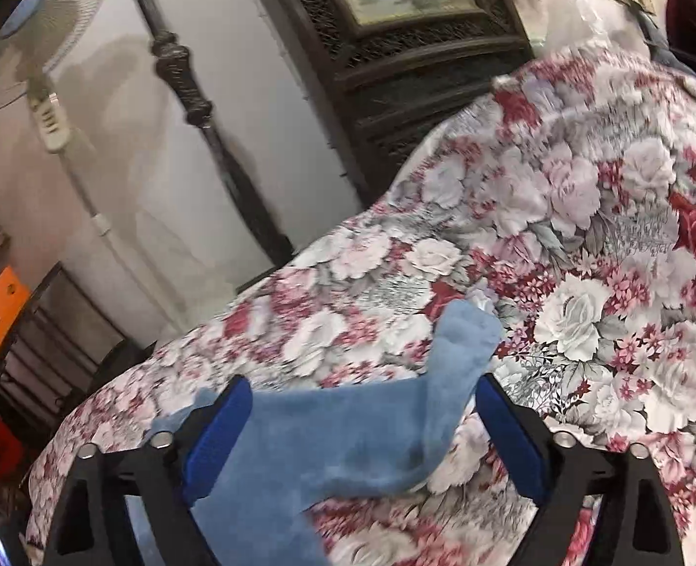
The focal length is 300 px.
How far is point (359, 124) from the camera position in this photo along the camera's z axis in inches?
24.45

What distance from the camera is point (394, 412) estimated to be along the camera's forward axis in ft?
0.949

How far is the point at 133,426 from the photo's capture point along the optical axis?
443mm

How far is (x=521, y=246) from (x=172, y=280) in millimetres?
1016

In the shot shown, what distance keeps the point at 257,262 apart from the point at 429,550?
3.137 ft

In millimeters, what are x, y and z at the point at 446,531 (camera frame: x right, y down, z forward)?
(79, 206, 177)

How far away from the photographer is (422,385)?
29.9cm

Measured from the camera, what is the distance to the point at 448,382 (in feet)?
0.945

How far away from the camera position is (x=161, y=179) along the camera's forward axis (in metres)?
0.755

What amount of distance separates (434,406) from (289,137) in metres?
0.825

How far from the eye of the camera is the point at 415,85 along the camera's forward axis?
59.1cm

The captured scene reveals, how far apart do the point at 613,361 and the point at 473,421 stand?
162 mm

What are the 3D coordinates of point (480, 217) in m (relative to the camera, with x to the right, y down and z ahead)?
(0.188, -0.096, 0.396)

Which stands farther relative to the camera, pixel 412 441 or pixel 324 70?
pixel 324 70

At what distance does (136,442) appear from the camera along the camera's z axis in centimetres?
41.5

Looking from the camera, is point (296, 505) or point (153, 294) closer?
point (296, 505)

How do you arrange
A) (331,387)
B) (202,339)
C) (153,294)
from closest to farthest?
(331,387) < (202,339) < (153,294)
